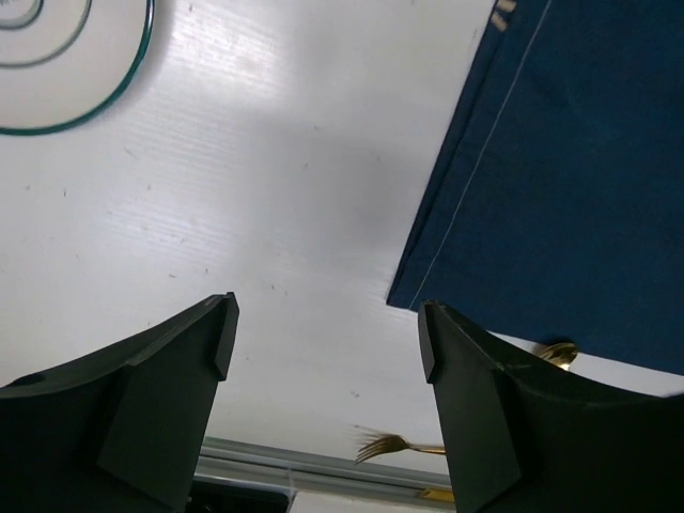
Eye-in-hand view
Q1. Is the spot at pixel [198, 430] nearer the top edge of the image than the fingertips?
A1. No.

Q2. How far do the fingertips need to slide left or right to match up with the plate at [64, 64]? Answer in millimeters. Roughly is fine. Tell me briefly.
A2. Something like 163 millimeters to the left.

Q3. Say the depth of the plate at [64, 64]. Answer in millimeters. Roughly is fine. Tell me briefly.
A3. 251 millimeters from the camera.

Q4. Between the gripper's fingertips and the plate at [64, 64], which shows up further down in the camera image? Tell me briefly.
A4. In the camera image, the gripper's fingertips appear further down.

